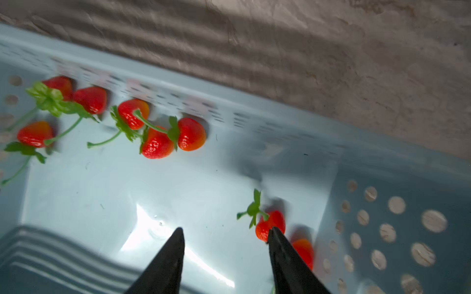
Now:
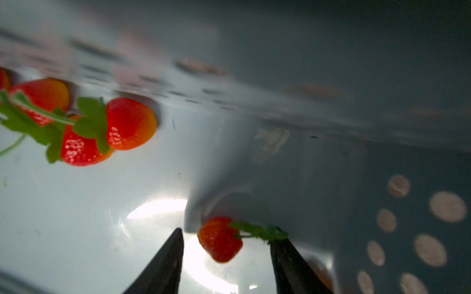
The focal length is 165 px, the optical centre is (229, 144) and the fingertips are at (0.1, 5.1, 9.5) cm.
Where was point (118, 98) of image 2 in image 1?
[184, 117]
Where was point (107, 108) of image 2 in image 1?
[180, 124]
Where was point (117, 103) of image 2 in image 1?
[186, 121]
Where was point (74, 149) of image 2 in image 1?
[154, 146]
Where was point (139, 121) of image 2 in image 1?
[198, 134]
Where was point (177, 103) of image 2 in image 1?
[219, 124]
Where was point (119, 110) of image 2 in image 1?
[188, 125]
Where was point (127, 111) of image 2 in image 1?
[191, 126]
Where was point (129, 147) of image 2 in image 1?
[191, 149]
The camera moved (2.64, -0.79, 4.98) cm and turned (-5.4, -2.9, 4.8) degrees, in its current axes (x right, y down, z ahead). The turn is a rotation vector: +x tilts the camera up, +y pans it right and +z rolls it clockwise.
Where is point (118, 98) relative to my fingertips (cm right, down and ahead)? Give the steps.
In image 1: (184, 117)
Lens distortion: small
Without the rotation = (184, 117) rotated by (5.4, 2.9, -4.8) degrees = (189, 105)
Shift in x = 189 - 118 = 71 px
Pixels from centre = 189 - 229 = -40 px
Depth = (focal length * move right - pixels from centre * move ahead) / shift = (165 * 2.64 - (-40) * 4.98) / 71 = (435.6 - (-199.2)) / 71 = 634.8 / 71 = 8.9 cm
Right of the camera = (x - centre x) * depth / focal length = (118 - 229) * 8.9 / 165 = -6.0 cm
Down from the camera = (y - centre y) * depth / focal length = (98 - 144) * 8.9 / 165 = -2.5 cm
Offset = (right, down, depth) - fingertips = (-6.0, -2.5, 8.9) - (0.1, 5.1, 9.5) = (-6.1, -7.6, -0.6) cm
Would closing now pinch that exact spot? no
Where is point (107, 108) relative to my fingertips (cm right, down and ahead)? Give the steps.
In image 1: (180, 124)
Lens distortion: small
Without the rotation = (180, 124) rotated by (5.4, 2.9, -4.8) degrees = (186, 112)
Shift in x = 186 - 107 = 79 px
Pixels from centre = 186 - 229 = -43 px
Depth = (focal length * move right - pixels from centre * move ahead) / shift = (165 * 2.64 - (-43) * 4.98) / 79 = (435.6 - (-214.14)) / 79 = 649.74 / 79 = 8.2 cm
Right of the camera = (x - centre x) * depth / focal length = (107 - 229) * 8.2 / 165 = -6.1 cm
Down from the camera = (y - centre y) * depth / focal length = (108 - 144) * 8.2 / 165 = -1.8 cm
Offset = (right, down, depth) - fingertips = (-6.1, -1.8, 8.2) - (0.1, 5.1, 9.5) = (-6.2, -6.9, -1.3) cm
Would closing now pinch that exact spot? no
